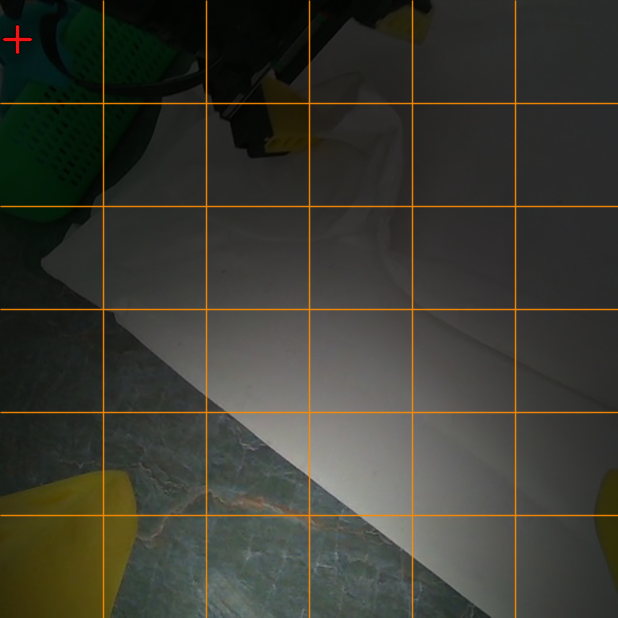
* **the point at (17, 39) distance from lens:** 353 mm
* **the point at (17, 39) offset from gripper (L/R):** 245 mm left
